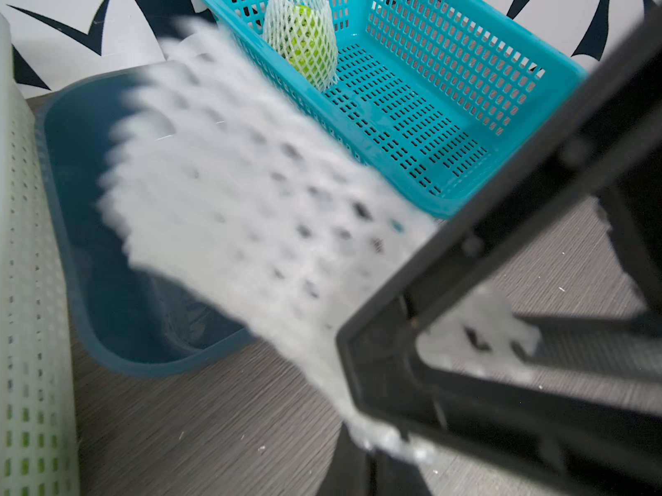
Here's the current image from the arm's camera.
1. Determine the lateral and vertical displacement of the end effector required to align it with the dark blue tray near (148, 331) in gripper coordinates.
left: 15.4 cm, down: 5.6 cm
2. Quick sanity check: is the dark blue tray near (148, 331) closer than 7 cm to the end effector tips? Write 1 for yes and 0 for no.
0
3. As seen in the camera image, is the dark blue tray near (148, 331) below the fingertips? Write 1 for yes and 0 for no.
0
